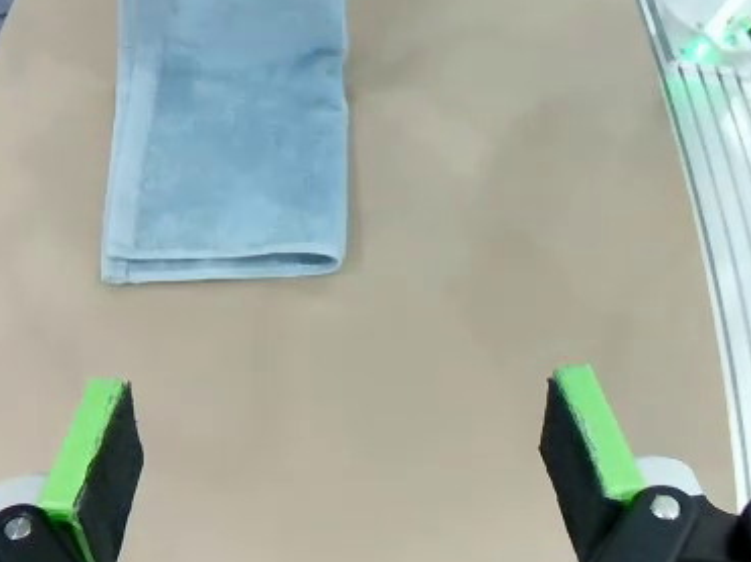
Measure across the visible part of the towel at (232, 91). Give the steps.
Actual size ≈ 18.2 cm
Edges: (117, 83), (345, 99)
Size in pixels = √((345 − 117)² + (99 − 83)²) = 229 px
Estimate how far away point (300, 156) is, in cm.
54.8
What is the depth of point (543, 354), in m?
0.484
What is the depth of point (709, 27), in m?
0.838
